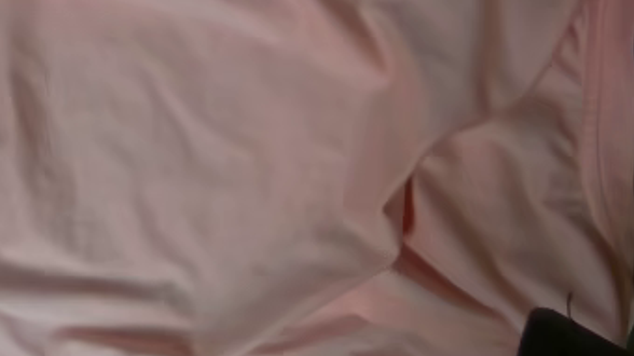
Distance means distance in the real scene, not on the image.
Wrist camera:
the spot at (329, 75) / the spot at (192, 103) distance - 7 cm
measured depth of the spot at (314, 105) - 29 cm
the spot at (192, 103) depth estimate - 29 cm
the spot at (381, 73) depth value - 28 cm
the spot at (571, 178) to the spot at (314, 105) dist - 12 cm
measured depth of the spot at (165, 69) - 29 cm
depth of the spot at (571, 178) - 29 cm
camera depth of the spot at (536, 12) - 27 cm
